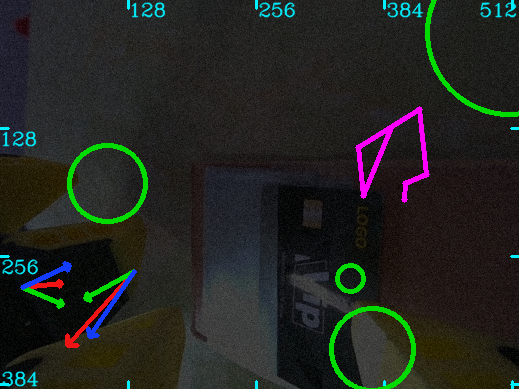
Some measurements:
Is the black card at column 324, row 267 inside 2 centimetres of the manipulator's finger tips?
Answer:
No.
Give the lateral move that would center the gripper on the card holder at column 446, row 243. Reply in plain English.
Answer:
Centering the tool tip on the card holder at column 446, row 243 calls for a sideways translation of 5.7 centimetres to the right.
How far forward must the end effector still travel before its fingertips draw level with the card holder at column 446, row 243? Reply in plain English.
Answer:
Projected onto the approach axis, the distance from the fingertips to the card holder at column 446, row 243 comes to 1.5 centimetres.
